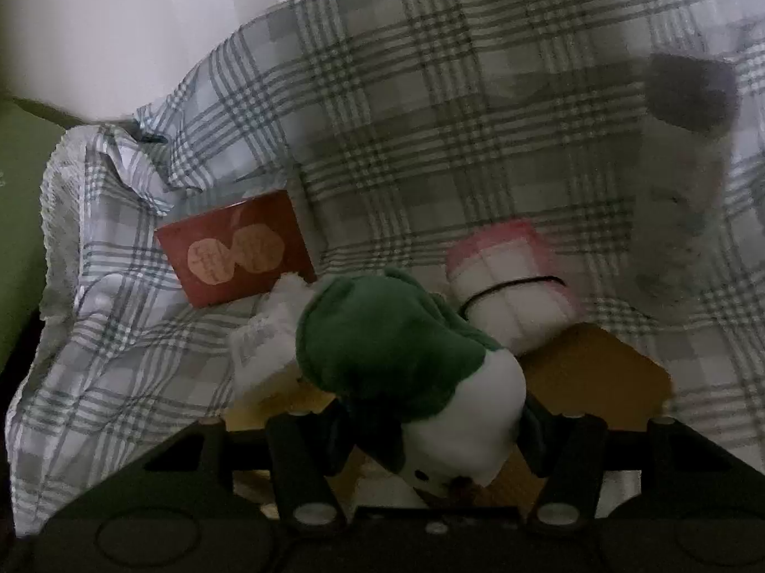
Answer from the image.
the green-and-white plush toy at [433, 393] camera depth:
104 mm
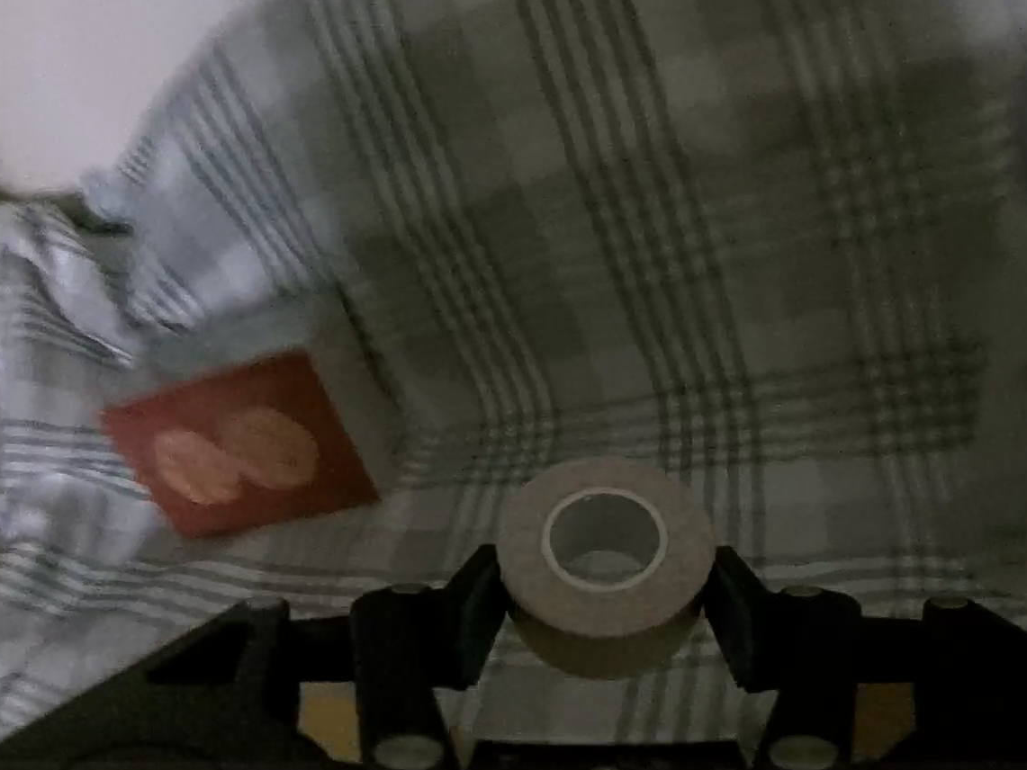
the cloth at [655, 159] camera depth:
250 mm
